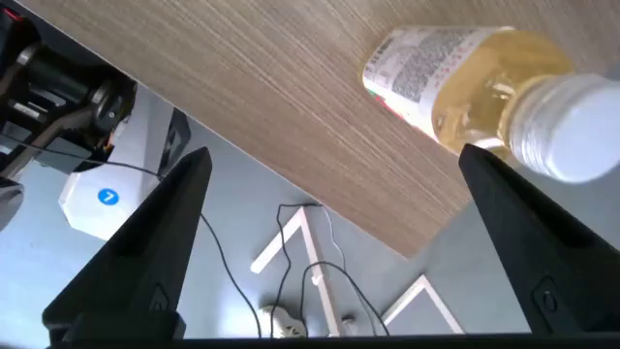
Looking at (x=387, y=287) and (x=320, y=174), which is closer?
(x=320, y=174)

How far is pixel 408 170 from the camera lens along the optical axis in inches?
11.76

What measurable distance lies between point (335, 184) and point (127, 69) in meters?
0.19

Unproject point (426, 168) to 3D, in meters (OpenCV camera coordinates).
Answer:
(0.110, -0.005, 0.302)

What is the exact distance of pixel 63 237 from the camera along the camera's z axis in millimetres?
1095

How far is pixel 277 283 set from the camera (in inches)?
48.96

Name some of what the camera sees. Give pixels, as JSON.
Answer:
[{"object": "bottle", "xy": [455, 82]}]

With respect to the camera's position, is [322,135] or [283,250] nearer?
[322,135]

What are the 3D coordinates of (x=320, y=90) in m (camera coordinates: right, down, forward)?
(0.007, -0.066, 0.252)

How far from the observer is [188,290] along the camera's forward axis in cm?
119.3

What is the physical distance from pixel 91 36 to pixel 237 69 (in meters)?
0.10

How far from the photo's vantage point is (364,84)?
0.831 feet

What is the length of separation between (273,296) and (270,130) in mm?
1137

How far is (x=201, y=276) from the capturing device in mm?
1176

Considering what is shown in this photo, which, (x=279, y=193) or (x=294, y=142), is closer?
(x=294, y=142)

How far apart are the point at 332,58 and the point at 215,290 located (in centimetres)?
117.6

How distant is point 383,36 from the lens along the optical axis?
0.796ft

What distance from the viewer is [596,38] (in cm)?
27.1
